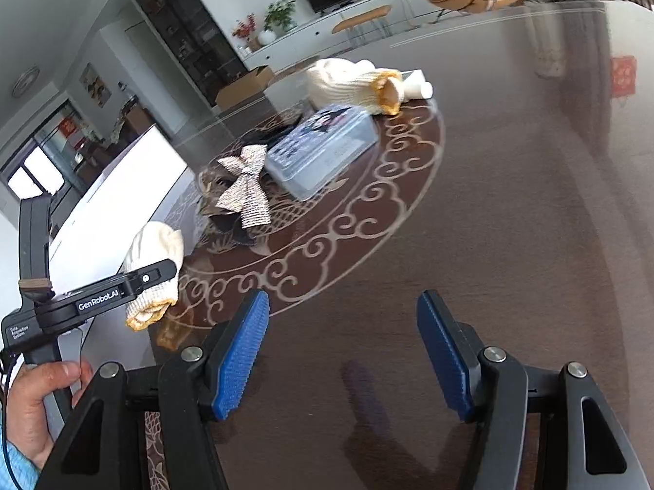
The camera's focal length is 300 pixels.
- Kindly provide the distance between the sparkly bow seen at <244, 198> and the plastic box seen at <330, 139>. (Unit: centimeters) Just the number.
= 8.2
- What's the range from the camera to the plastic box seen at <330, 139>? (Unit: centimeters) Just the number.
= 23.3
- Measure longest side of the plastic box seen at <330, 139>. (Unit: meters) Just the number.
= 0.093
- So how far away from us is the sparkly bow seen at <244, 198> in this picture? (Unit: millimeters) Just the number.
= 220
